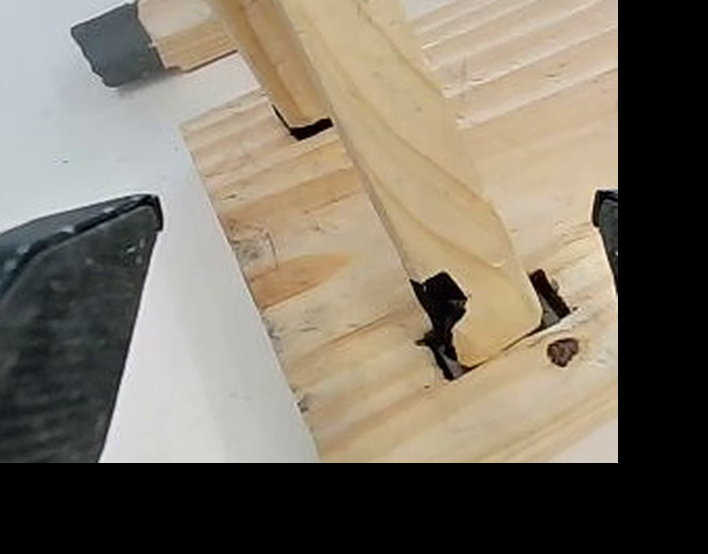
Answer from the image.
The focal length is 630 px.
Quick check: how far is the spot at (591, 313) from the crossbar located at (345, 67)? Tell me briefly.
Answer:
Roughly 8.3 centimeters.
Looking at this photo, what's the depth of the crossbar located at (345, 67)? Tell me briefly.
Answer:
12.6 centimeters from the camera.
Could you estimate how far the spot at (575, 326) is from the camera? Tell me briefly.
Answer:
Maybe 14.7 centimeters.
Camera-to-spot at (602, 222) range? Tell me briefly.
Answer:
Close to 9.9 centimeters.
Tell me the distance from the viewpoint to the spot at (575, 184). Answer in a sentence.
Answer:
The camera is 16.7 centimeters from the spot at (575, 184).
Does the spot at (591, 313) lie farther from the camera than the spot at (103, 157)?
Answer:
No.
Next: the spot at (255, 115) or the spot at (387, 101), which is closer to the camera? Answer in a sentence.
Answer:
It's the spot at (387, 101).
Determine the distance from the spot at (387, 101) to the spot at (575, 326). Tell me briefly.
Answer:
approx 7.1 centimeters
